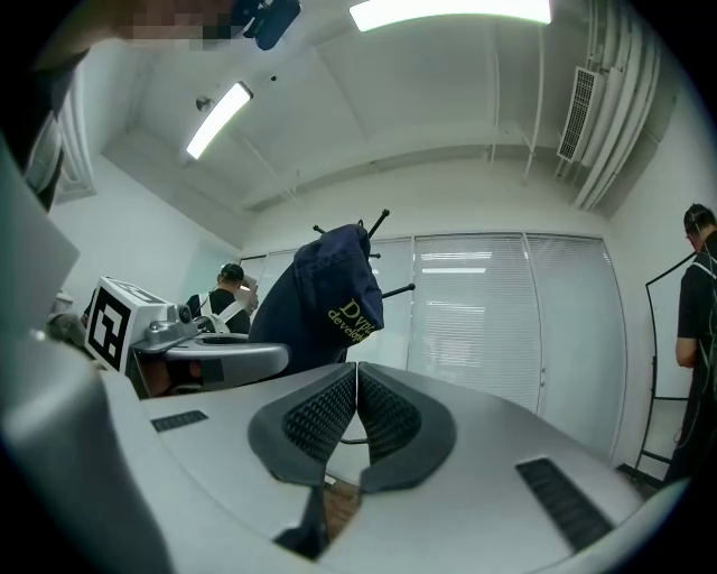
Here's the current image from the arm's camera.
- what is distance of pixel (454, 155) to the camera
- 1604 millimeters
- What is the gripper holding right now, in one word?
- Nothing
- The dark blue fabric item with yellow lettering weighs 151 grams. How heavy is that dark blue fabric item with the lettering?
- It weighs 151 grams.
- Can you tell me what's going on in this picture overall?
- A wide fisheye view looks past grey and black gripper jaws into a white room with bright ceiling lights and blinds behind glass panels. Dark blue fabric with yellow lettering hangs on a stand with knobbed black pegs. Two people in dark shirts are visible, one on the left and one on the right.
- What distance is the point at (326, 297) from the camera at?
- 146 millimeters
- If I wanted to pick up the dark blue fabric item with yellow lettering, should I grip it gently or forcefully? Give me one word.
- Gently
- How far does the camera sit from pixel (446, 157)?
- 1662 millimeters
